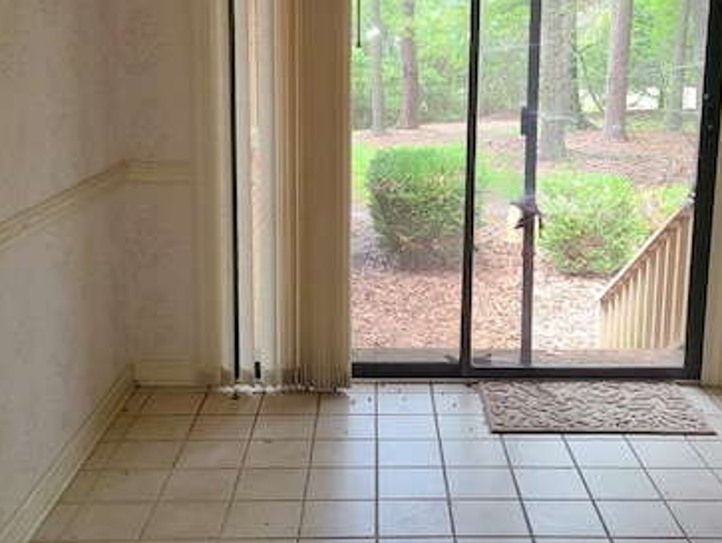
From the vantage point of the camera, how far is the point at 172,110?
3.21m

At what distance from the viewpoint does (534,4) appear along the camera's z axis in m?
3.17

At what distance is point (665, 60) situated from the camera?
3.21 metres

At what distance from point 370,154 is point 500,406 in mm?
1016

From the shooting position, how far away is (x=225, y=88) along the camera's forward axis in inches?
124

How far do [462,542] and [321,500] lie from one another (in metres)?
0.43

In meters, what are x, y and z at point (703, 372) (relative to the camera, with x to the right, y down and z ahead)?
(1.31, 0.39, 3.42)

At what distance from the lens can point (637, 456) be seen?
2.85 meters

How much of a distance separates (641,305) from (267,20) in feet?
5.77

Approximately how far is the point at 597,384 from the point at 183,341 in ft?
5.10

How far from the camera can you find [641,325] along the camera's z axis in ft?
11.5

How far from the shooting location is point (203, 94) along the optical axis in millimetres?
3158

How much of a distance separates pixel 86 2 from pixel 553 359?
6.91 ft

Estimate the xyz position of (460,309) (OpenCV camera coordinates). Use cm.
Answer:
(38, 14, 345)

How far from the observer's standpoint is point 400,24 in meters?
3.18

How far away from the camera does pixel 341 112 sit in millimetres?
3143

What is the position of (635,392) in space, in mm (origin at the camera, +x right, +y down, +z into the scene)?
(1017, 448, 3336)

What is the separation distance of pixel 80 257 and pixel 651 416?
6.45 ft

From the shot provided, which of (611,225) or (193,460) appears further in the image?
(611,225)

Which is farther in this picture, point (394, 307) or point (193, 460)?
point (394, 307)
